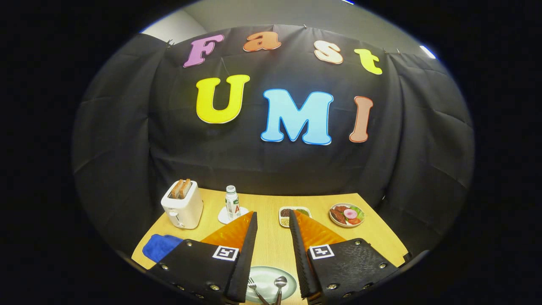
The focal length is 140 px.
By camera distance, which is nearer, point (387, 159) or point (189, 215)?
point (189, 215)

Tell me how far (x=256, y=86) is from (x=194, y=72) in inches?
11.88

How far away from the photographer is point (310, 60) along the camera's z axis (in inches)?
15.98

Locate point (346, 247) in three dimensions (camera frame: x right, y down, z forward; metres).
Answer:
(0.046, 0.069, 0.058)

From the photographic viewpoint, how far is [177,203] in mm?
303

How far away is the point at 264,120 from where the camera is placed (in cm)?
49.0

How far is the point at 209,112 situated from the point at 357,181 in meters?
0.780

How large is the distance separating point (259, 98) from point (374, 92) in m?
0.542

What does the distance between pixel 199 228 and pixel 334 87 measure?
793mm

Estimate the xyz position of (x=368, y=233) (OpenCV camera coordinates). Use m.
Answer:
(0.374, 0.361, 0.347)

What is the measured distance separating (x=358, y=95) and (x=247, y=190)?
69.8cm

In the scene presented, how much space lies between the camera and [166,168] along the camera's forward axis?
1.762 ft

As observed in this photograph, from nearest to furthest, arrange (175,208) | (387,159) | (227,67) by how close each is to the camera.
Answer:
(175,208) < (227,67) < (387,159)

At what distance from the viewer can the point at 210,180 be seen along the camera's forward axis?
1.856 feet

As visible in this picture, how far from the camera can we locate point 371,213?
0.474m

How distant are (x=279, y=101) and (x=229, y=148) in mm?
282

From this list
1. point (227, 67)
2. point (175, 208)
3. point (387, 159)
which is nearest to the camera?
point (175, 208)

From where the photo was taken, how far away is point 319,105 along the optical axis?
47.3 centimetres

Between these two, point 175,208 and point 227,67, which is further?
point 227,67

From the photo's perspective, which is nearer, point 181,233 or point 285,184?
point 181,233

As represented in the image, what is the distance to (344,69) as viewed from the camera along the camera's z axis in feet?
1.367

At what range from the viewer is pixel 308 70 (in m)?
0.421

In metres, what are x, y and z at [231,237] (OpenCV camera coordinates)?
(-0.034, 0.075, 0.084)
